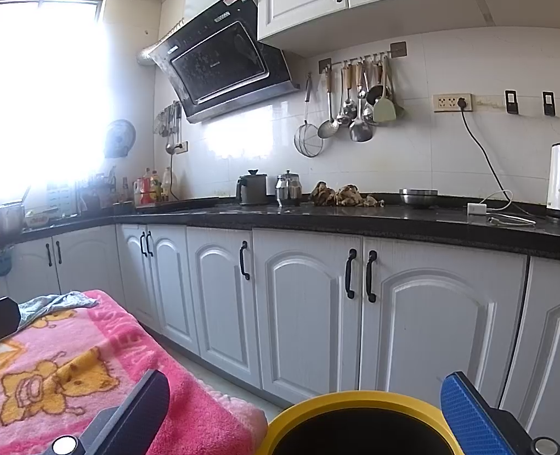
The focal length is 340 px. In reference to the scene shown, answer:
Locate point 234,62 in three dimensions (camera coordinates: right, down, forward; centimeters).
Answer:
(-24.7, -87.3, 160.7)

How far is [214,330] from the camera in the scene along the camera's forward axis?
4.250 ft

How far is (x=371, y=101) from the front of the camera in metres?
1.266

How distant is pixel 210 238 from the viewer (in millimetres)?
1226

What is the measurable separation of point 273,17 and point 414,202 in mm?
960

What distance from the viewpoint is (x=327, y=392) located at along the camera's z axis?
0.923 metres

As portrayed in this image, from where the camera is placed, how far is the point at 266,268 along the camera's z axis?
104.0 centimetres

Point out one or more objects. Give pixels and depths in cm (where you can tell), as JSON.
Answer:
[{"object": "long black counter", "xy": [418, 224], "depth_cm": 67.7}, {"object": "big window", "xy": [29, 84]}]

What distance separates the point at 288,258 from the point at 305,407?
0.567 meters

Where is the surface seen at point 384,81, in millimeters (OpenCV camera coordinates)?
(411, -614, 1247)

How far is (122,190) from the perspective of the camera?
93.37 inches

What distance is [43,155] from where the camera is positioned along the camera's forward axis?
75.28 inches

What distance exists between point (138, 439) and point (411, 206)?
115.7 cm

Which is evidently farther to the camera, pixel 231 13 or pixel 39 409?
pixel 231 13

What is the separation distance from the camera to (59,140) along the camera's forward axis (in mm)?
2003

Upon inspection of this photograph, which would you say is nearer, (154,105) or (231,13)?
(231,13)

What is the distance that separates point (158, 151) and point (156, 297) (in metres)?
1.368

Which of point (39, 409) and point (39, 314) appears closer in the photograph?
point (39, 409)
